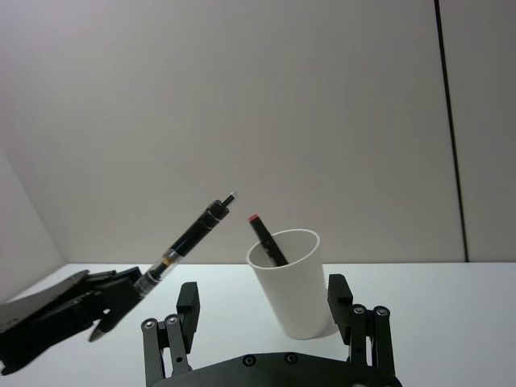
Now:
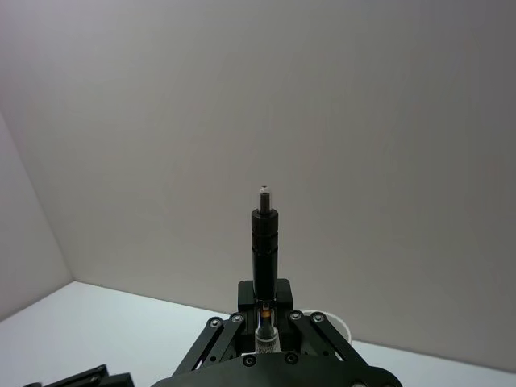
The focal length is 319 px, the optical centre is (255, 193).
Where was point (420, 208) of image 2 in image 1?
[362, 139]
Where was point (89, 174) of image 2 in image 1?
[74, 156]
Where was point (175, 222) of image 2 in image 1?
[161, 188]
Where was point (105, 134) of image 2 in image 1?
[87, 114]
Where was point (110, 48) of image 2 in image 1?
[86, 33]
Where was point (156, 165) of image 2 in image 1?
[139, 137]
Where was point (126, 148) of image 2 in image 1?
[109, 125]
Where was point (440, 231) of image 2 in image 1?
[379, 156]
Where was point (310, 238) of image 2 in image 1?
[280, 180]
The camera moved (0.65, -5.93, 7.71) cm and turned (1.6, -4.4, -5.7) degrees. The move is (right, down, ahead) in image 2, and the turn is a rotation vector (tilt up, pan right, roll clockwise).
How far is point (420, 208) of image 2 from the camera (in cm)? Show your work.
Match in image 1: (362, 139)
Lens distortion: small
Corrected for the turn = (362, 139) rotated by (-1.6, 4.4, 5.7) degrees = (394, 159)
Shift in y = 159 − 208 = -49 px
Pixels from centre = 159 − 193 = -34 px
Depth = (focal length × move down − pixels from centre × move ahead) ÷ shift = (319 × (-5.93) − (-34) × 7.71) ÷ (-49) = (-1891.67 − (-262.14)) ÷ (-49) = -1629.53 ÷ (-49) = 33.3 cm
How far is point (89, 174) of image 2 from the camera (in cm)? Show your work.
Match in image 1: (74, 156)
Lens distortion: small
Corrected for the turn = (74, 156) rotated by (-1.6, 4.4, 5.7) degrees = (109, 150)
Shift in y = 150 − 174 = -24 px
Pixels from centre = 150 − 193 = -43 px
Depth = (focal length × move down − pixels from centre × move ahead) ÷ shift = (319 × (-5.93) − (-43) × 7.71) ÷ (-24) = (-1891.67 − (-331.53)) ÷ (-24) = -1560.14 ÷ (-24) = 65.0 cm
